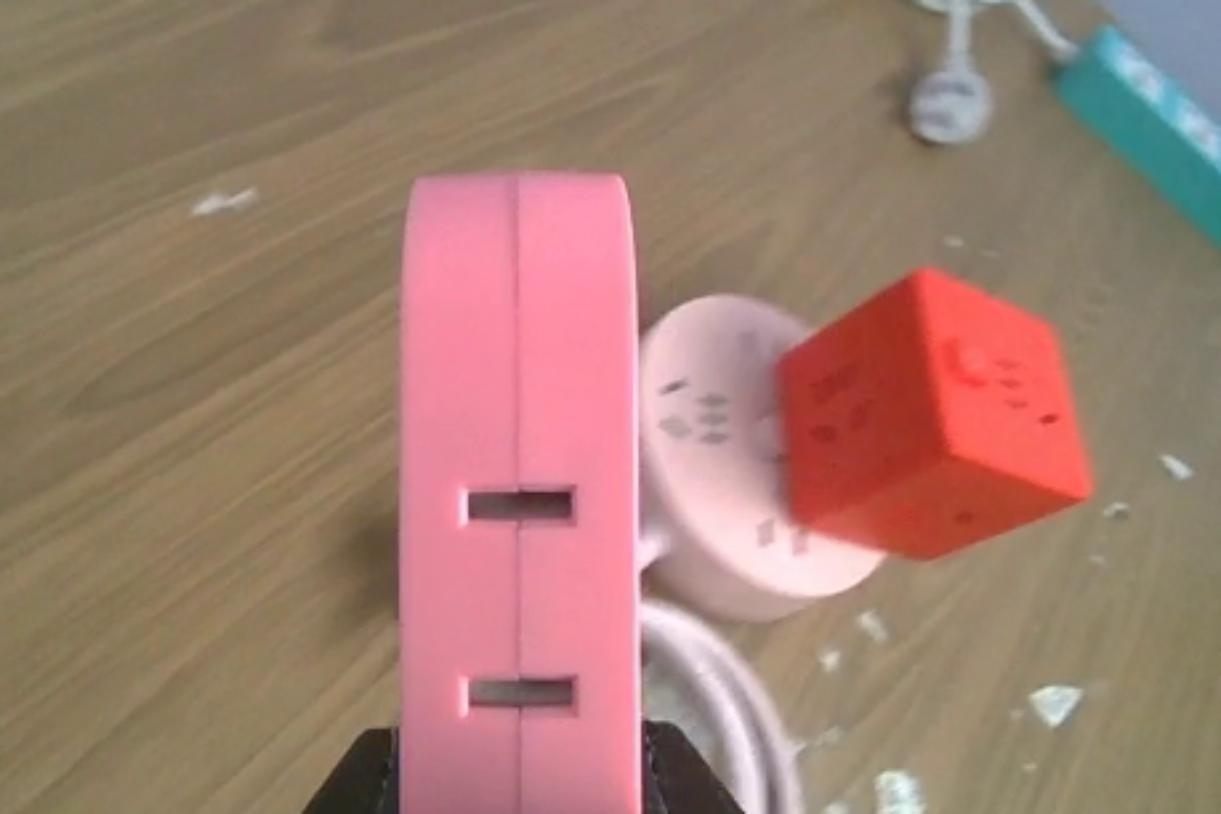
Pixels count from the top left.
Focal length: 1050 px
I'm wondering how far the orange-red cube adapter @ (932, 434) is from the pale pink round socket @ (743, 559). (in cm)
about 6.2 cm
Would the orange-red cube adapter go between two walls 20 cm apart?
yes
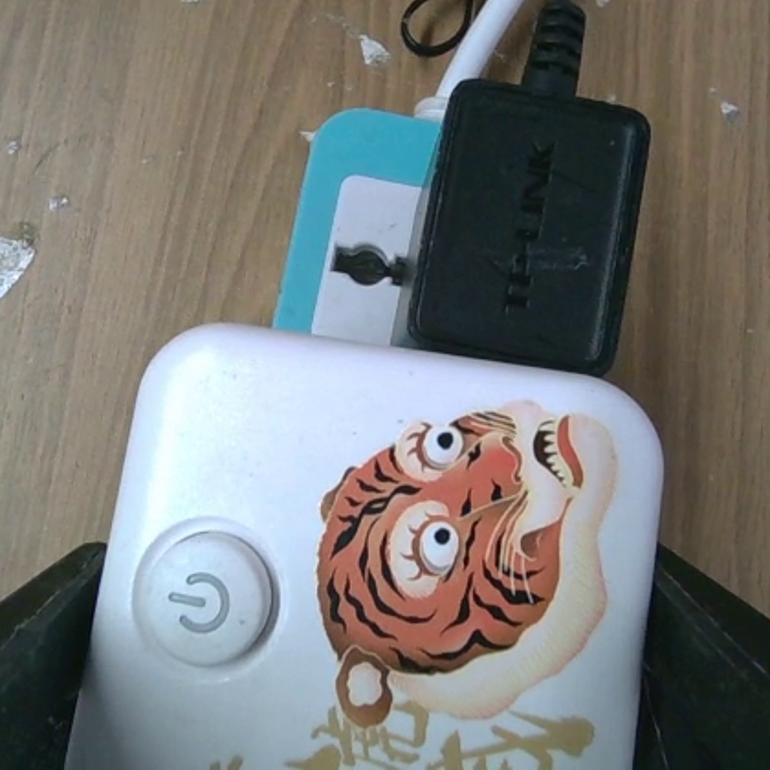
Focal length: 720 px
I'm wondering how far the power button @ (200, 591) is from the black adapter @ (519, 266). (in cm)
about 5.1 cm
